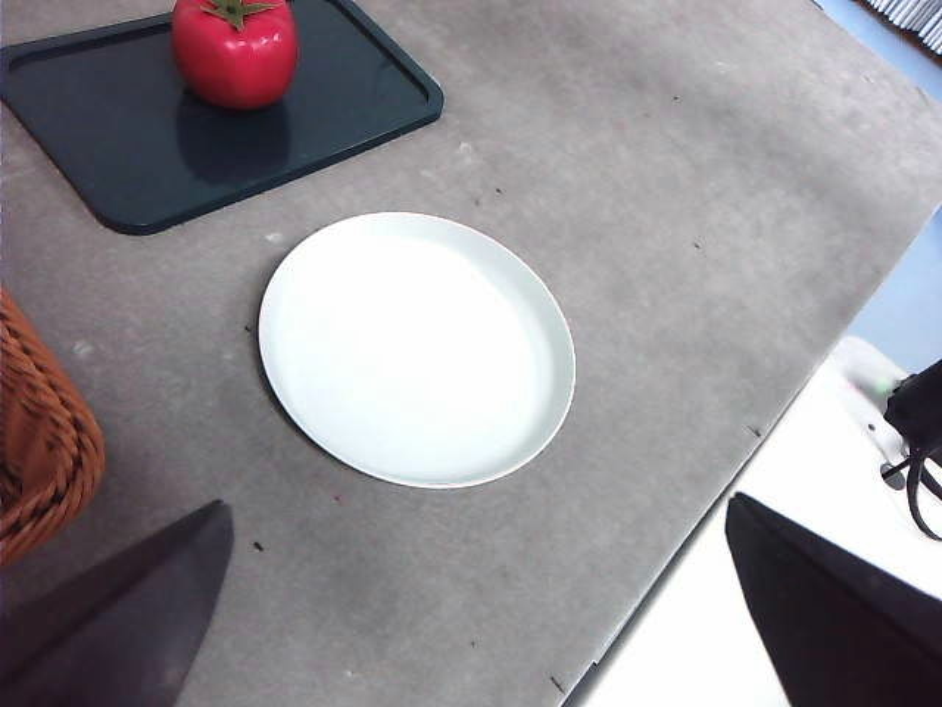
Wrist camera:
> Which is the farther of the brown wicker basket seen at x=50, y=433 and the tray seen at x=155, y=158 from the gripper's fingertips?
the tray
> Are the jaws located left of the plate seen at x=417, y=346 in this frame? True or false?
false
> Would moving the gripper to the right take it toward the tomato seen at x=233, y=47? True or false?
false
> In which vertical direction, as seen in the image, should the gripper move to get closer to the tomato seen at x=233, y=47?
up
